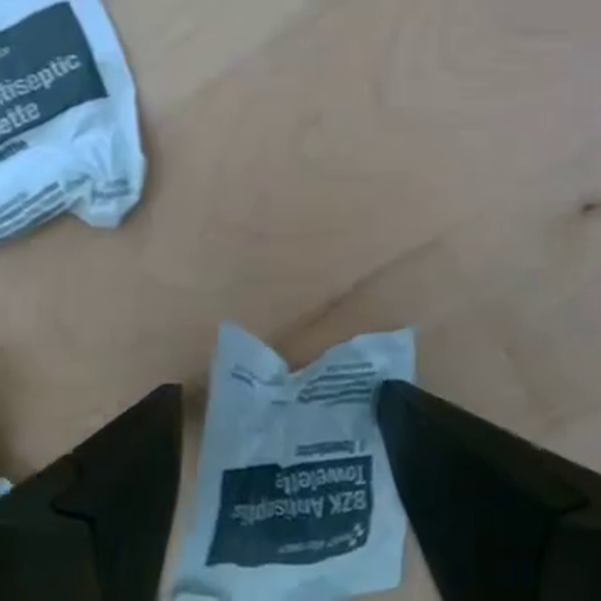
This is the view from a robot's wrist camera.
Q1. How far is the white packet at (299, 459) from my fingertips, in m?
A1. 0.013 metres

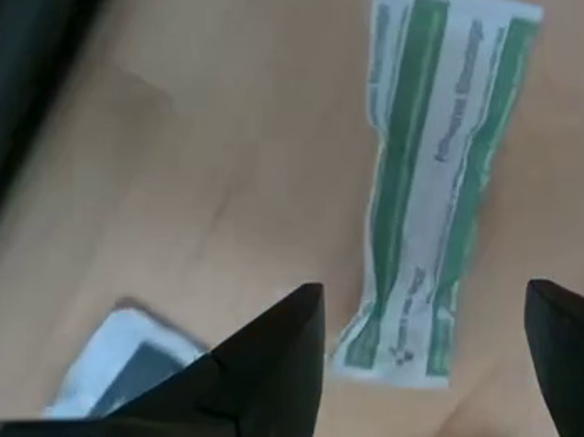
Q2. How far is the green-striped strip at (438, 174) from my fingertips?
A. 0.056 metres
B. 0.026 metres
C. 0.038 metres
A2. B.

